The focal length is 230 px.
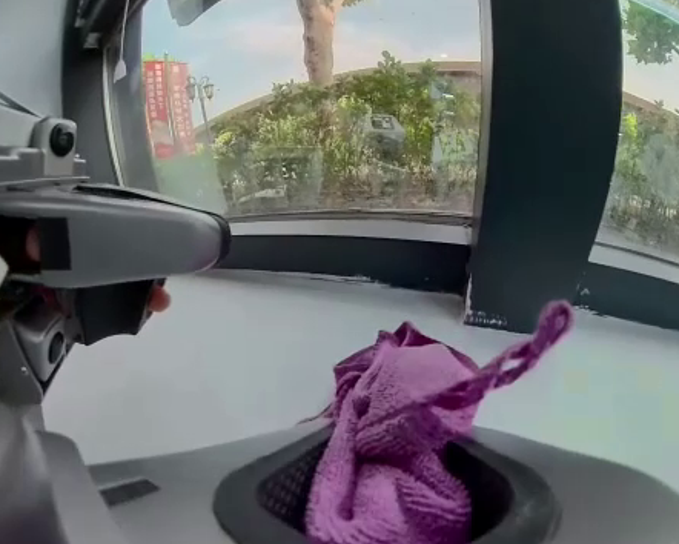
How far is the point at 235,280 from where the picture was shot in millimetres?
316

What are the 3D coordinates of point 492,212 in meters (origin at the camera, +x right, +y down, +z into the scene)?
(0.091, -0.039, 0.121)

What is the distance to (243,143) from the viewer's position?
1.183 ft

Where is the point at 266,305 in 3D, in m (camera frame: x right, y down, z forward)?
(-0.078, 0.034, 0.247)

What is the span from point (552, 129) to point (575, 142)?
1.5cm

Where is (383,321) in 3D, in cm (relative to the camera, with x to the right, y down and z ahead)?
(3.6, 4.2, 18.9)

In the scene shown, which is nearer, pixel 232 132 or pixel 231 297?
pixel 231 297

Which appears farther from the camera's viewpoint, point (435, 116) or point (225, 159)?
point (225, 159)

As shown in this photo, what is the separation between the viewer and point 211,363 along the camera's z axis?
0.609 ft

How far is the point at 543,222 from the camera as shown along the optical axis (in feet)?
0.345

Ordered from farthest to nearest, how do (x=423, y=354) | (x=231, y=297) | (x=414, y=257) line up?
1. (x=231, y=297)
2. (x=414, y=257)
3. (x=423, y=354)

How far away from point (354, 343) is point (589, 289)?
220mm

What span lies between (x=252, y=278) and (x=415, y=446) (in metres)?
0.288

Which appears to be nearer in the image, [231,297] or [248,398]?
[248,398]

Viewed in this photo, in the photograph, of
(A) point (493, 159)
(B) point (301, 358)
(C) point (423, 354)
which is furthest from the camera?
(B) point (301, 358)

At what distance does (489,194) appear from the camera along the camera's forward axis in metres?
0.118

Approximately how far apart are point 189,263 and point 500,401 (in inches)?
7.05

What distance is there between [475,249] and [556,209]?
5.9 centimetres

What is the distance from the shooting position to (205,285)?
32.4 centimetres

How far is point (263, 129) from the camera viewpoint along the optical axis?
333 mm

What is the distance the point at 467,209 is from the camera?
0.241 meters

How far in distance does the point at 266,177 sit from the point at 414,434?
39.3 cm

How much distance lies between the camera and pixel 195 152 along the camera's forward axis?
0.421 m
